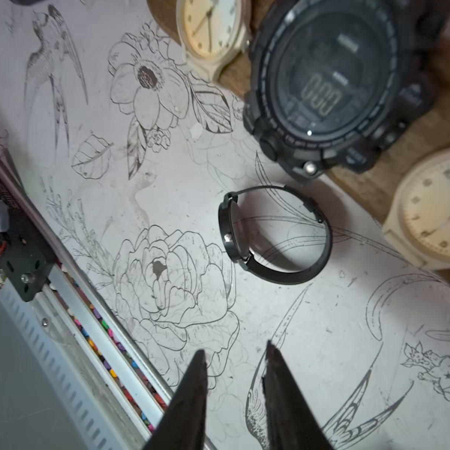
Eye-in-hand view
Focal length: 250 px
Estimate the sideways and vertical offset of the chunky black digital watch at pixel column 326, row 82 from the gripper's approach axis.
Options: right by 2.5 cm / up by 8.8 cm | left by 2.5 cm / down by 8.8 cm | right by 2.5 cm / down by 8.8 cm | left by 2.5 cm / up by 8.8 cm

right by 2.5 cm / up by 8.8 cm

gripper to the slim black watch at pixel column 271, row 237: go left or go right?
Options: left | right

right

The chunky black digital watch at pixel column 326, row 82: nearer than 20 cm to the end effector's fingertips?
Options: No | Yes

Yes

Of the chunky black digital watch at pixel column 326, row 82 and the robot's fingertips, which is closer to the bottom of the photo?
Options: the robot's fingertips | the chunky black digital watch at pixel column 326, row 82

the robot's fingertips

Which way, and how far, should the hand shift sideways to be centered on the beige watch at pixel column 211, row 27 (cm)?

Left by 1.0 cm.

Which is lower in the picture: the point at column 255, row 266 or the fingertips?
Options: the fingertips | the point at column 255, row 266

the fingertips

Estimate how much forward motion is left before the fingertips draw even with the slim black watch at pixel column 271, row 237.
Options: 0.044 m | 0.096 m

0.096 m

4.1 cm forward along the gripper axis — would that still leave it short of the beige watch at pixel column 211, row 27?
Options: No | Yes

Yes

